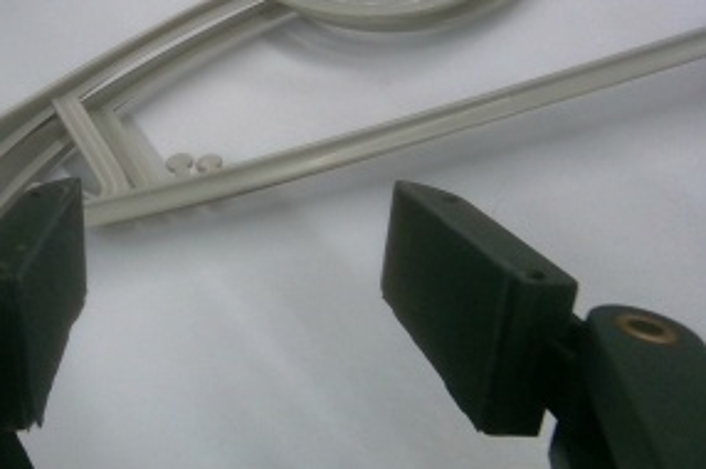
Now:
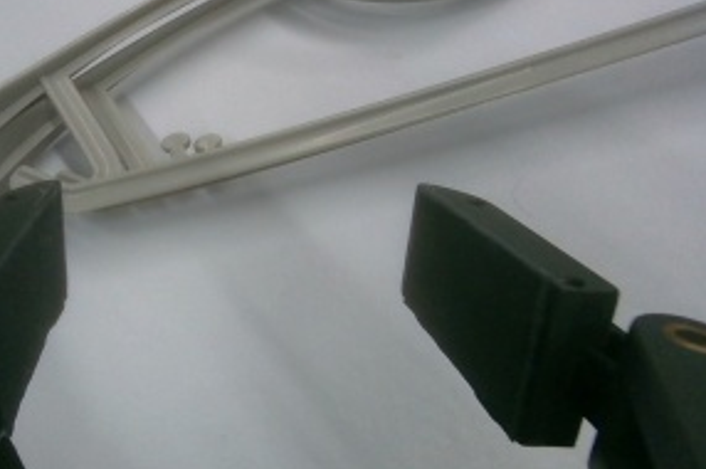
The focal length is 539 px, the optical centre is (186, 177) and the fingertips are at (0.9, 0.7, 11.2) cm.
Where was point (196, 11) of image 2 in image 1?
[198, 37]
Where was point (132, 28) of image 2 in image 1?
[138, 53]
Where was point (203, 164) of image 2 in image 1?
[205, 183]
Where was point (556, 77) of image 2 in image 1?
[536, 105]
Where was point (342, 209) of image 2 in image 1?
[337, 225]
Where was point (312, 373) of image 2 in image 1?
[308, 378]
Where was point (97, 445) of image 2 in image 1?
[104, 447]
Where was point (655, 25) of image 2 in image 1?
[626, 58]
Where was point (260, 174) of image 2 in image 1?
[258, 192]
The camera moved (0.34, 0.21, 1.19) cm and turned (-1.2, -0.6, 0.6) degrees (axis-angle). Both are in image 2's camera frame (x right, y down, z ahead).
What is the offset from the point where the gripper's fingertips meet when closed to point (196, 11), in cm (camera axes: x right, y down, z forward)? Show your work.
In image 1: (198, 37)
Lens distortion: small
Without the rotation = (198, 37) rotated by (1.2, 0.6, -0.6) degrees = (202, 25)
Disparity in y = 25 − 11 = 14 px
Pixels from centre = 25 − 177 = -152 px
Depth = (focal length × move down − pixels from centre × move ahead) / disparity = (539 × 0.21 − (-152) × 1.19) / 14 = (113.19 − (-180.88)) / 14 = 294.07 / 14 = 21.0 cm
Right of the camera = (x − centre x) × depth / focal length = (196 − 186) × 21.0 / 539 = 0.4 cm
Down from the camera = (y − centre y) × depth / focal length = (11 − 177) × 21.0 / 539 = -6.5 cm
Offset = (right, down, depth) − fingertips = (0.4, -6.5, 21.0) − (0.9, 0.7, 11.2) = (-0.5, -7.2, 9.8) cm
Would closing now pinch that exact spot? no
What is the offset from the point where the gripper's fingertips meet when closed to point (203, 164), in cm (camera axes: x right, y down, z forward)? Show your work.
In image 1: (205, 183)
Lens distortion: small
Without the rotation = (205, 183) rotated by (1.2, 0.6, -0.6) degrees = (211, 171)
Disparity in x = 211 − 203 = 8 px, too small to triangulate
Depth by eye ≈ 17.9 cm
Right of the camera = (x − centre x) × depth / focal length = (203 − 186) × 17.9 / 539 = 0.6 cm
Down from the camera = (y − centre y) × depth / focal length = (164 − 177) × 17.9 / 539 = -0.4 cm
Offset = (right, down, depth) − fingertips = (0.6, -0.4, 17.9) − (0.9, 0.7, 11.2) = (-0.3, -1.1, 6.7) cm
Would closing now pinch that exact spot? no
